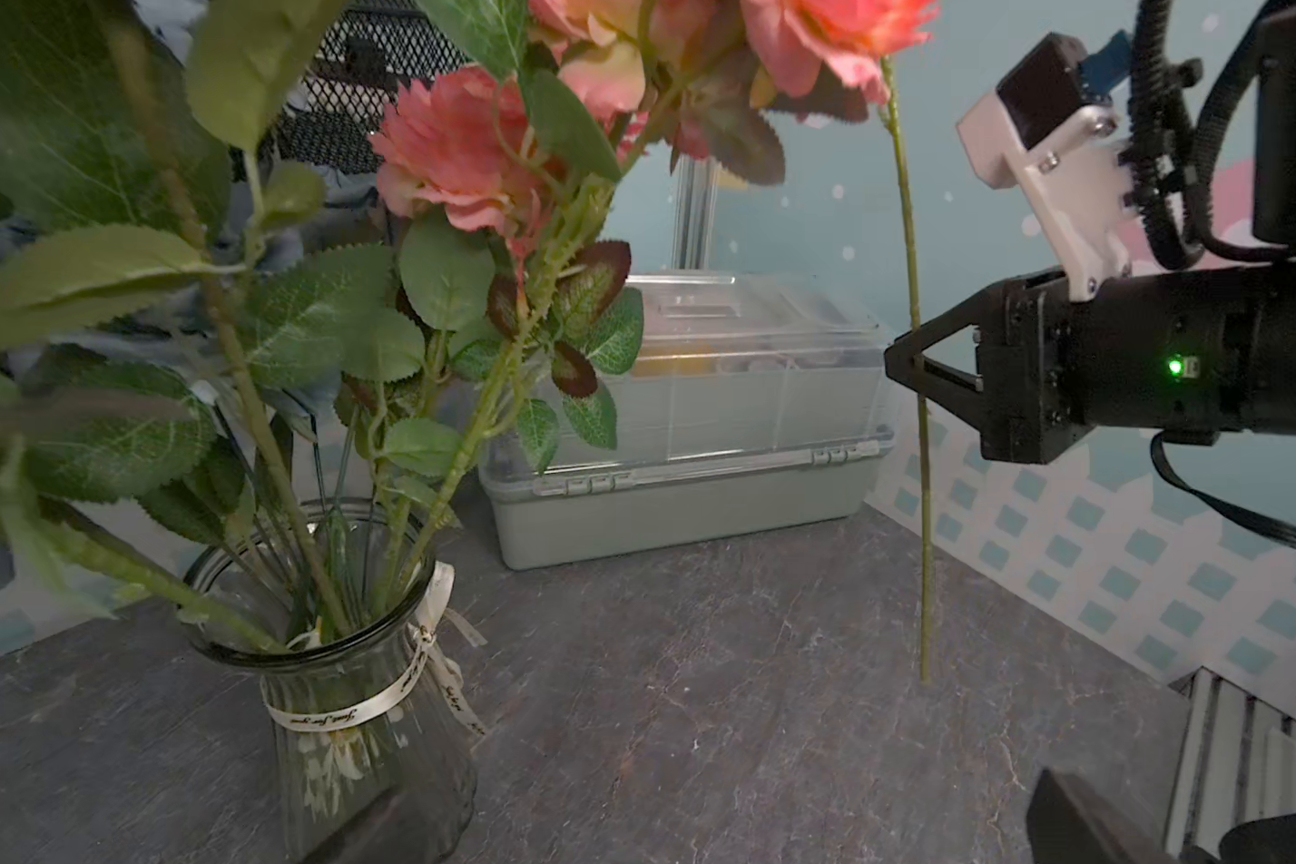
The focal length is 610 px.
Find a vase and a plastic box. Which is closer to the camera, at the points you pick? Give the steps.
Vase: pixel (369, 732), depth ~ 29.3 cm
Plastic box: pixel (751, 399), depth ~ 55.8 cm
Compare the depths: 29.3 < 55.8
Closer to the camera: vase
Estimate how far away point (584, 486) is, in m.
0.513
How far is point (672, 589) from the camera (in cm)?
59.0
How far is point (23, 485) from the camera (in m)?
0.145
